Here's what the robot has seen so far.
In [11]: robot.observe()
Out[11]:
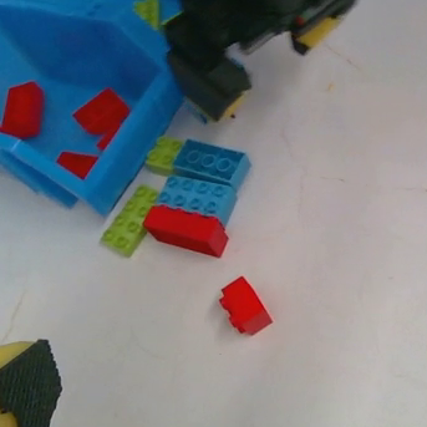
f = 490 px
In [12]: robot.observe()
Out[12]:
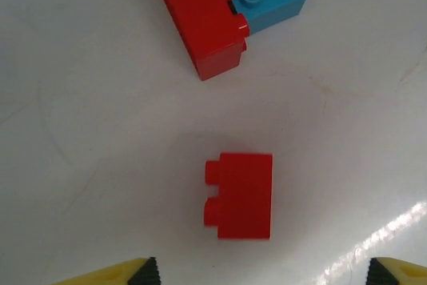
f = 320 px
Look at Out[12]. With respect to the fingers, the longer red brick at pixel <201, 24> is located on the left.
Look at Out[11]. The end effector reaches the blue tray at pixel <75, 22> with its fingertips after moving 20 cm to the left, 1 cm up and 40 cm forward.
